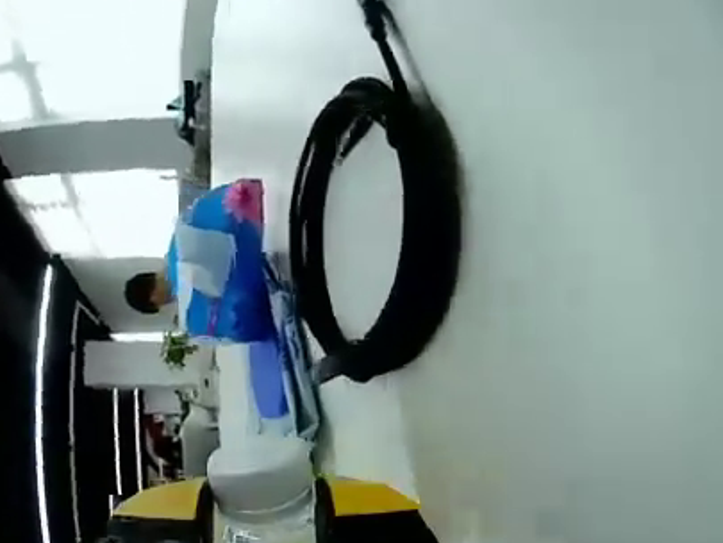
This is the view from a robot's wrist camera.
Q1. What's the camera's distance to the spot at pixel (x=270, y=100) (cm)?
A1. 37.6 cm from the camera.

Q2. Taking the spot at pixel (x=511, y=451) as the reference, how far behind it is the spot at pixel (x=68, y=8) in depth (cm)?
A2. Estimated 124.9 cm.

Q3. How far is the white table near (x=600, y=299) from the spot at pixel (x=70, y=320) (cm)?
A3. That's roughly 554.2 cm.

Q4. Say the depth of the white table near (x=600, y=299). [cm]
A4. Its depth is about 7.1 cm.

